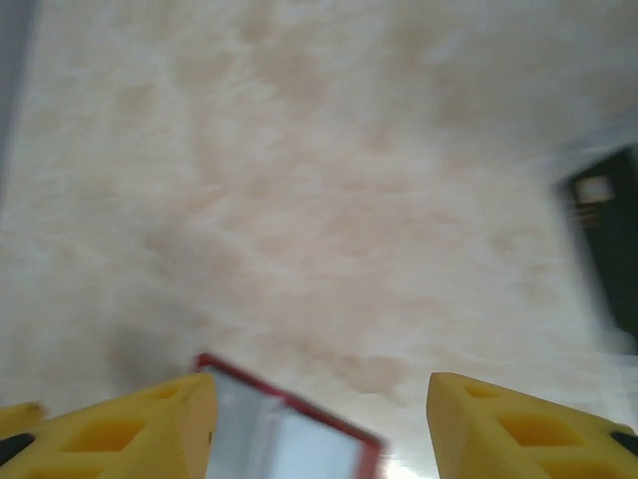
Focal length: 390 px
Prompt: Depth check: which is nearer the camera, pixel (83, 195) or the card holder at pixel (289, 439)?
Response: Closer: the card holder at pixel (289, 439)

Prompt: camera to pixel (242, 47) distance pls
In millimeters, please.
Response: Estimated at 312 mm.

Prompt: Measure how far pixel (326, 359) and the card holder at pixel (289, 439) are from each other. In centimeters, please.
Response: About 5.9 cm, straight-line.

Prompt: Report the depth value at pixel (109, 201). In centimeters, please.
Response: Estimated at 38.0 cm.

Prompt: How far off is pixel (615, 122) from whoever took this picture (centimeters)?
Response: 19.4 cm.

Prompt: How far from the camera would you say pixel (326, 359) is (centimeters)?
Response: I'd estimate 25.9 cm.

